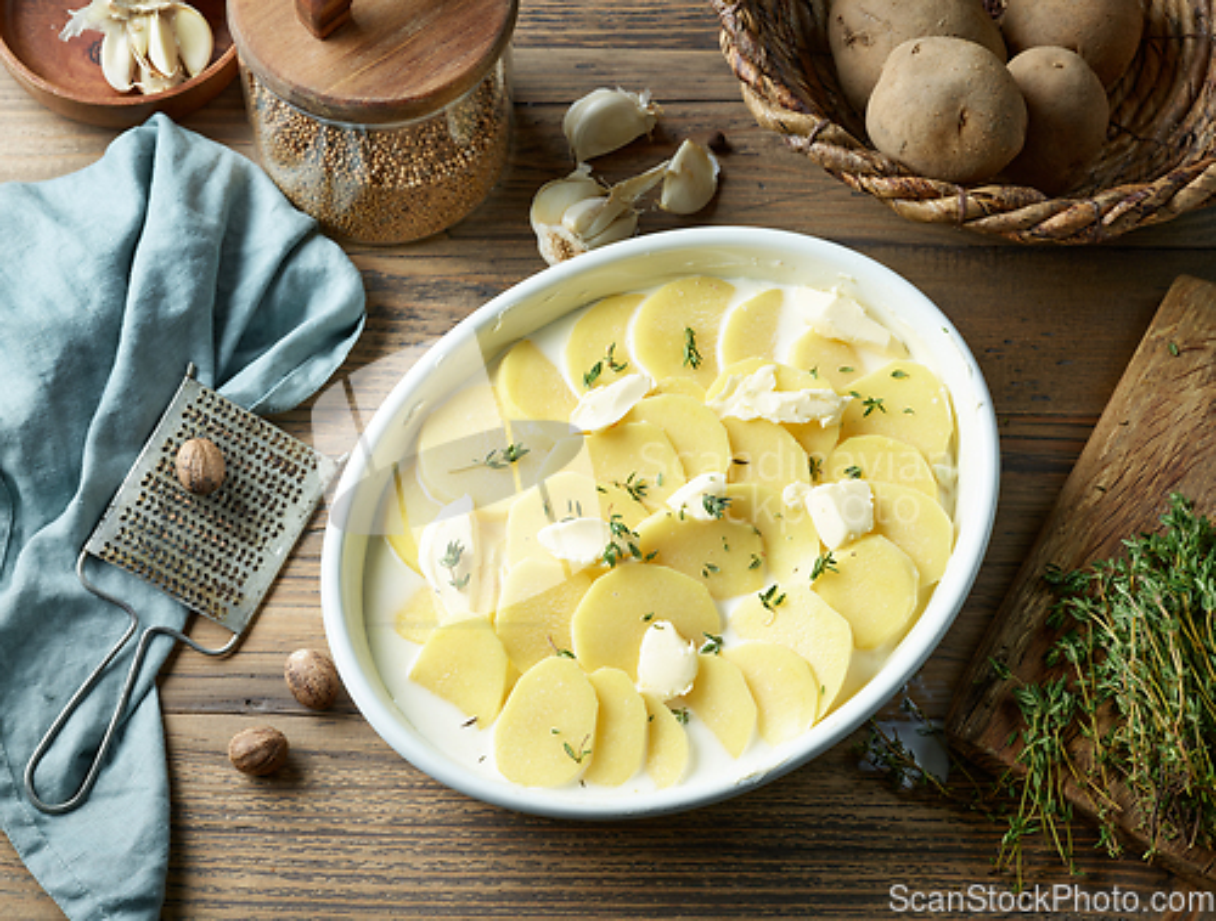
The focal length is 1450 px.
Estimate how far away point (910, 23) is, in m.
0.62
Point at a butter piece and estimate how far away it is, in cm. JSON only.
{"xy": [777, 402], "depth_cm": 61.8}
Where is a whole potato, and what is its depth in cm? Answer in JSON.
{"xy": [947, 110], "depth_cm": 59.4}
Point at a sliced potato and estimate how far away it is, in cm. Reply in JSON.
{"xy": [635, 613], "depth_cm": 60.4}
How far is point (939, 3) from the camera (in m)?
0.62
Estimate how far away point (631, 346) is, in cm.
64.8
